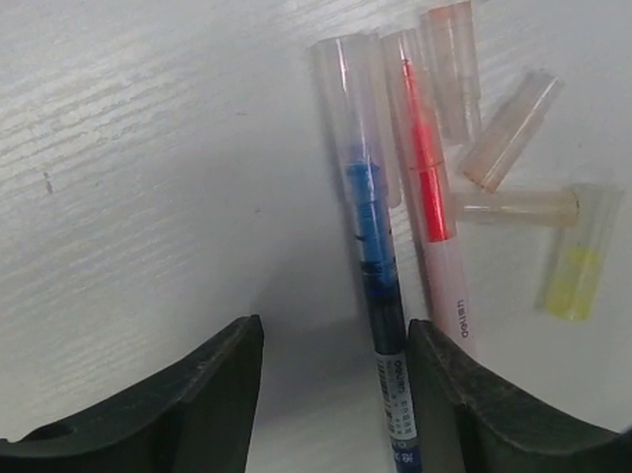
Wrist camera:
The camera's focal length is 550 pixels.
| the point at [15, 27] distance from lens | 12.6 centimetres. |
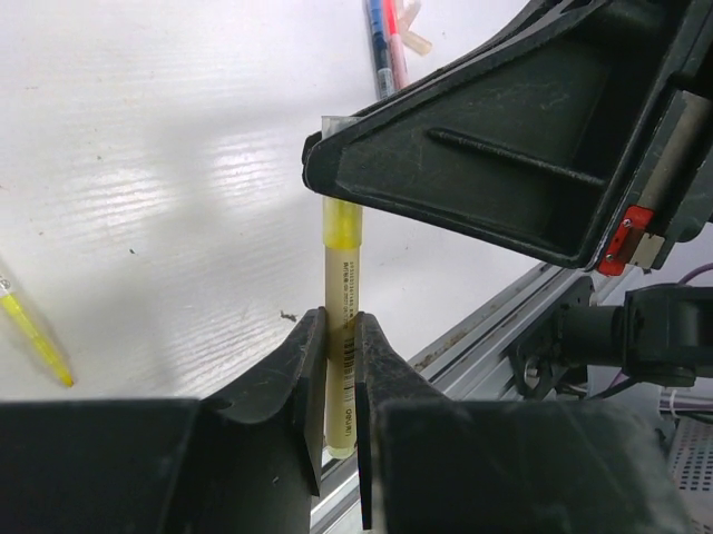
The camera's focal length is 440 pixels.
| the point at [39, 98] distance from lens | 18.5 centimetres. |
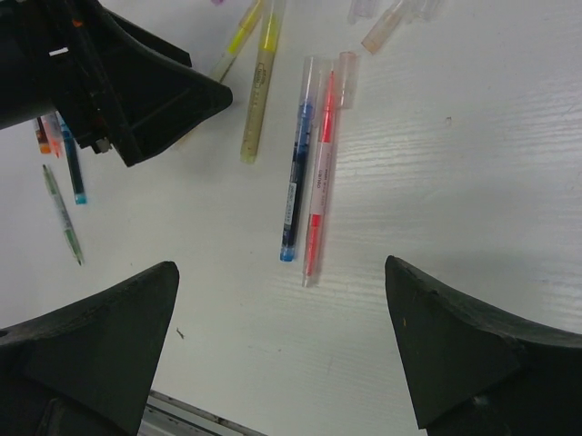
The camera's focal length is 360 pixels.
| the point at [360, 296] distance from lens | 23.9 centimetres. |
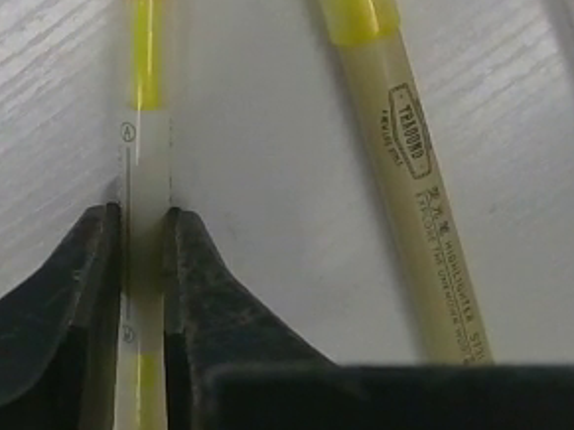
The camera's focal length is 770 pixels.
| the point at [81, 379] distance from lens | 8.7 centimetres. |
